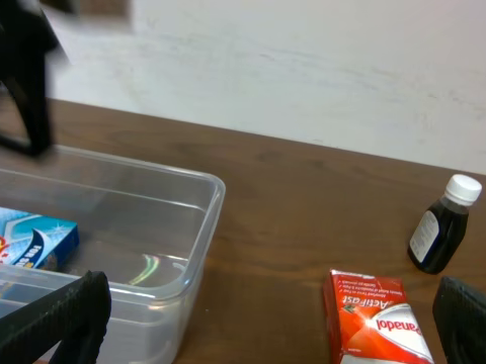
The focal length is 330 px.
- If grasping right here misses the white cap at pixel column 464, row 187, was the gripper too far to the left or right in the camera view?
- left
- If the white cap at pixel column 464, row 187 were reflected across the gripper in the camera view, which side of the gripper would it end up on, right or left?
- left
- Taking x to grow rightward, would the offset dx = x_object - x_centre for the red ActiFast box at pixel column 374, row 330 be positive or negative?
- positive
